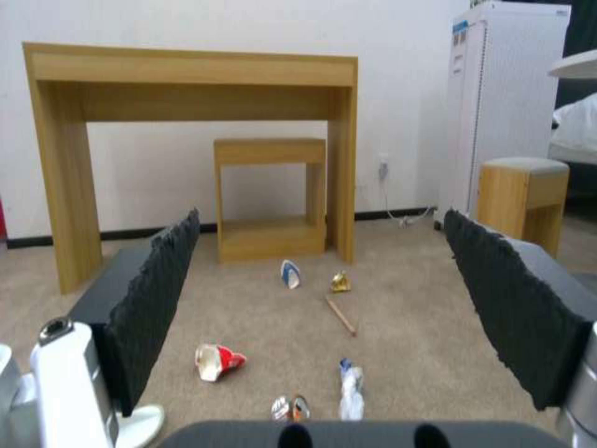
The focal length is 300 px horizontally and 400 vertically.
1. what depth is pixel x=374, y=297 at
About 1.27 m from the camera.
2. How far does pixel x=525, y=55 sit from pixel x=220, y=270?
Best guess: 1.87 m.
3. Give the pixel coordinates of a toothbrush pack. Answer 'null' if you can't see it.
null
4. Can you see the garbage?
Yes
